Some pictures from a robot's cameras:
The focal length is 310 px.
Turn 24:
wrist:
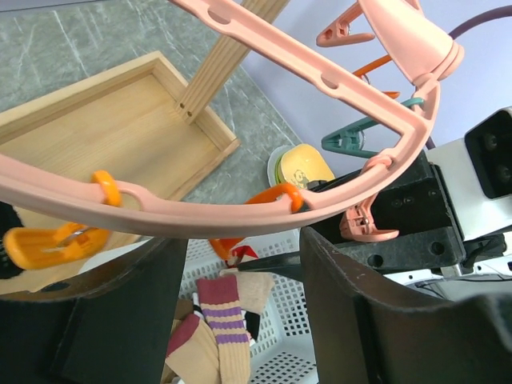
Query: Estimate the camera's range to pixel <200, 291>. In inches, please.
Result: ~18.9 inches
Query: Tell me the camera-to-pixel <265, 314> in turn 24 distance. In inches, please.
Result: ~22.3 inches
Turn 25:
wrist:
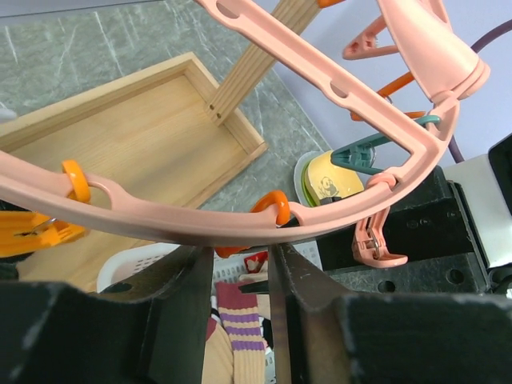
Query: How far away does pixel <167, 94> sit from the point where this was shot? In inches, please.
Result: ~23.0 inches
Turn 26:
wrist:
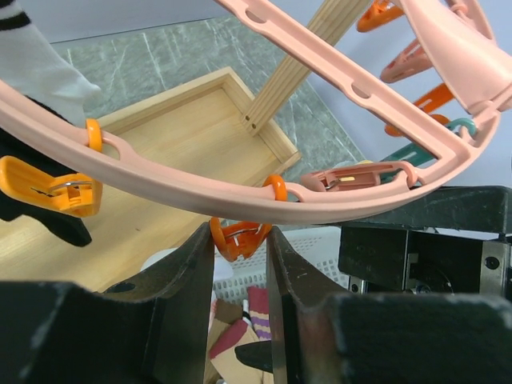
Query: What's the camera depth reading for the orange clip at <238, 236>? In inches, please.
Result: ~5.2 inches
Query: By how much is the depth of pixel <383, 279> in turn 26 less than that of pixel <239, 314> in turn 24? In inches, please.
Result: 12.2 inches
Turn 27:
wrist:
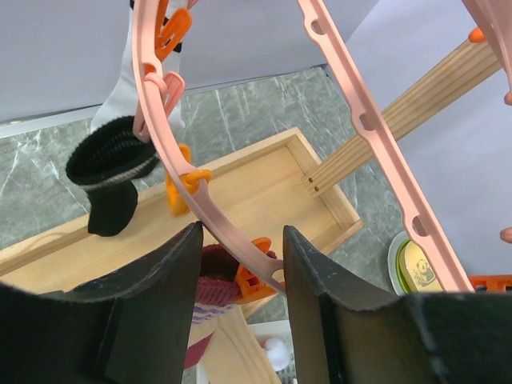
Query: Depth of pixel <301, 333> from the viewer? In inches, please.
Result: ~3.4 inches
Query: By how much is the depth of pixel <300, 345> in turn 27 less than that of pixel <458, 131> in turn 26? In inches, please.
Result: 2.9 inches
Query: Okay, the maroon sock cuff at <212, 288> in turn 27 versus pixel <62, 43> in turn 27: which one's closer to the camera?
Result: the maroon sock cuff at <212, 288> in turn 27
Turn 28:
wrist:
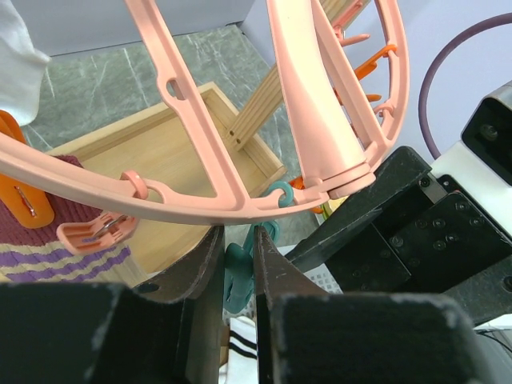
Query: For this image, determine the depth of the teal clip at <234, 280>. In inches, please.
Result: ~5.5 inches
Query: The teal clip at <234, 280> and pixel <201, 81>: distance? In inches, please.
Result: ~24.3 inches
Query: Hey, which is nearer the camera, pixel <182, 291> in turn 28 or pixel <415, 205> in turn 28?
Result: pixel <182, 291> in turn 28
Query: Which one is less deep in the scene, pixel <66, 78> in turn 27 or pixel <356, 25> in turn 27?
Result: pixel <66, 78> in turn 27
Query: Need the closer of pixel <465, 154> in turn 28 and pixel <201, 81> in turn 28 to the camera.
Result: pixel <465, 154> in turn 28
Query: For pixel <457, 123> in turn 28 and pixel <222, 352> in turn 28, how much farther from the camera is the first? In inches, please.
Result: ~8.1 inches
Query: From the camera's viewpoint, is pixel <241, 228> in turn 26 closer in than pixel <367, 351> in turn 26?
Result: nope
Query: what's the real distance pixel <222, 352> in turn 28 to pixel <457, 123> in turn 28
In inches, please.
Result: ~24.5 inches
